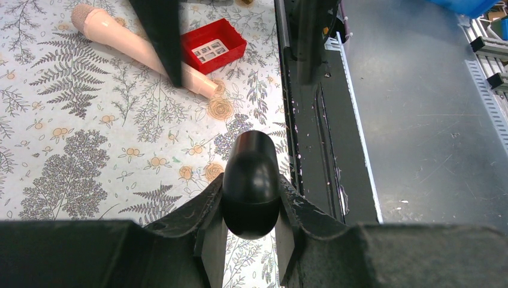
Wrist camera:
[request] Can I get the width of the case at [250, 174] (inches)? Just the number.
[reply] 0.9
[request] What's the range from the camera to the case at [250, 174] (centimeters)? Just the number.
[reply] 10.3
